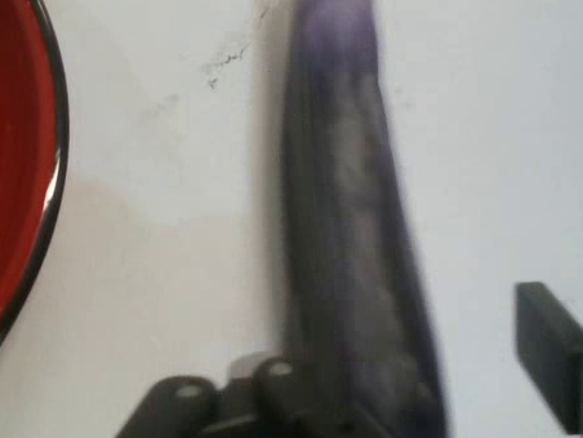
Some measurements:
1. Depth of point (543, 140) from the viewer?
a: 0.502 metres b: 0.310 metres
b
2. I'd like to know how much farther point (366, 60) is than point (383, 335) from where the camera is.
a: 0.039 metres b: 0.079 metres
a
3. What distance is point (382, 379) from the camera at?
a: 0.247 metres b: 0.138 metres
a
